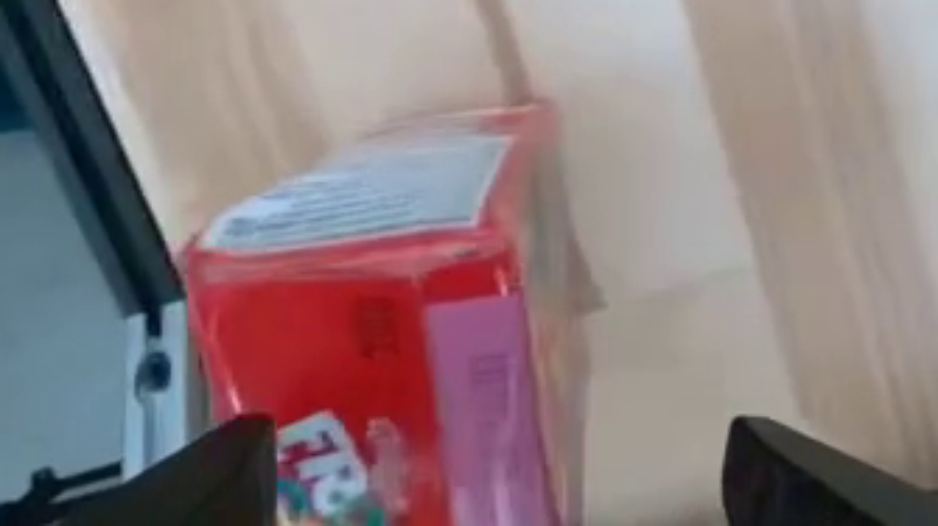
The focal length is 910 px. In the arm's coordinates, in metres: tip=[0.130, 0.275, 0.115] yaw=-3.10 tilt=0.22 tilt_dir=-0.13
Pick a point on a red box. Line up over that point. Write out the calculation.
Red box: pixel (387, 505)
Spot straight below the gripper: (504, 450)
Gap right in the picture ≈ -0.014 m
Gap up in the picture ≈ -0.009 m
Picture right, in the arm's axes = (cos(yaw), sin(yaw)) = (cos(-3.10), sin(-3.10)) = (-0.999, -0.042)
Picture up, in the arm's axes = (-sin(yaw), cos(yaw)) = (0.042, -0.999)
Move = gap right × picture right + gap up × picture up = -0.014 × (-0.999, -0.042) + (-0.009) × (0.042, -0.999) = (0.014, 0.010) m
New position = tip + move = (0.130, 0.275) + (0.014, 0.010) = (0.144, 0.285) m
Distance to move = √(0.014² + 0.010²) = 0.017 m
Lined up to begin with (within 0.02 m)? 0.017 < 0.02, so yes
